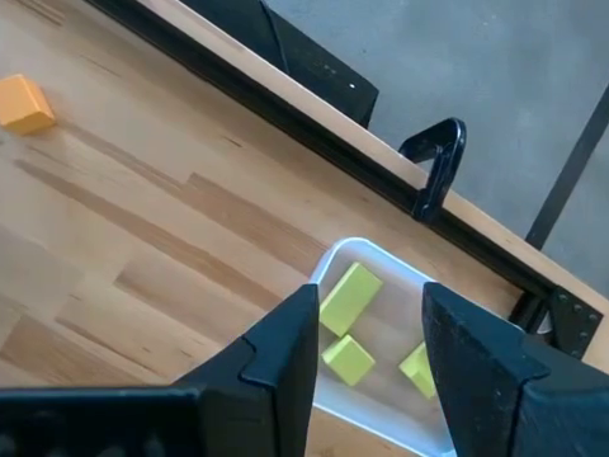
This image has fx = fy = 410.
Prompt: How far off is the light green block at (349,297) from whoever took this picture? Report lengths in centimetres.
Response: About 36.3cm

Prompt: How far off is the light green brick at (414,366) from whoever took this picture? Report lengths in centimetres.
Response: About 38.1cm

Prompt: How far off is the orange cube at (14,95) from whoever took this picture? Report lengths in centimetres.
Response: About 29.5cm

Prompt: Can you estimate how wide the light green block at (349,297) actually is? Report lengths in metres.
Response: About 0.032m

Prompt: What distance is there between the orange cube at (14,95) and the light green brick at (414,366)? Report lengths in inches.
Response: About 15.3in

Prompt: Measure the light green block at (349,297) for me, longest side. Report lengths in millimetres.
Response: About 61mm

